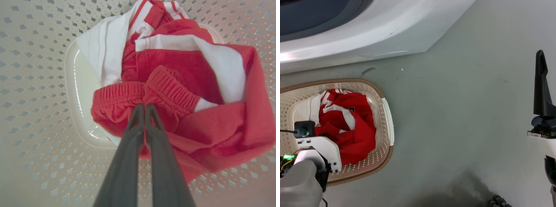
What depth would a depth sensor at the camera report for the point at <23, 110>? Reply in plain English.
I'd say 15.1 cm.
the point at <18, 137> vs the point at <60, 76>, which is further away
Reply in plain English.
Farther: the point at <60, 76>
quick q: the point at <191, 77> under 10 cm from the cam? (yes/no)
no
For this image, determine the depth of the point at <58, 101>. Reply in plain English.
The point at <58, 101> sits about 19.9 cm away.
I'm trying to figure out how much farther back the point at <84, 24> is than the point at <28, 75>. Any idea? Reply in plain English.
Something like 2.7 cm.
